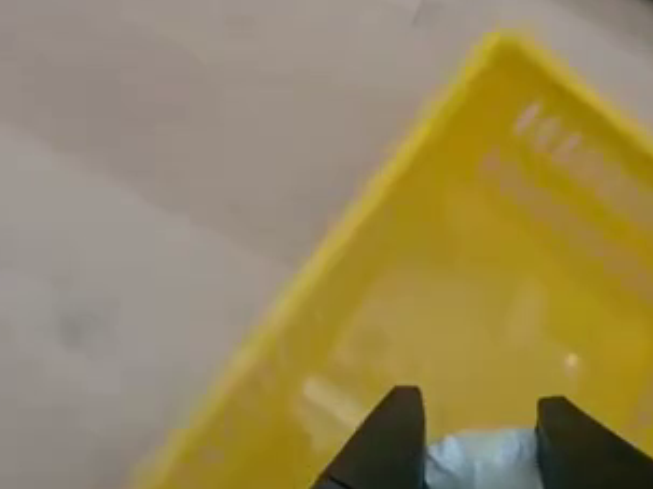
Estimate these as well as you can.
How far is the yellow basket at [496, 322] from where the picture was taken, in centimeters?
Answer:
21.4
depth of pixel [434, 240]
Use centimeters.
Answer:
21.9
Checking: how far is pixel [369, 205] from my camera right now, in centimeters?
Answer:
15.8
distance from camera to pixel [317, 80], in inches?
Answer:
9.2
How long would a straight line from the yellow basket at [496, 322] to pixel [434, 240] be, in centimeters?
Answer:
3.2
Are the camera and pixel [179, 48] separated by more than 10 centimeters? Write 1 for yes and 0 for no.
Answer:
1
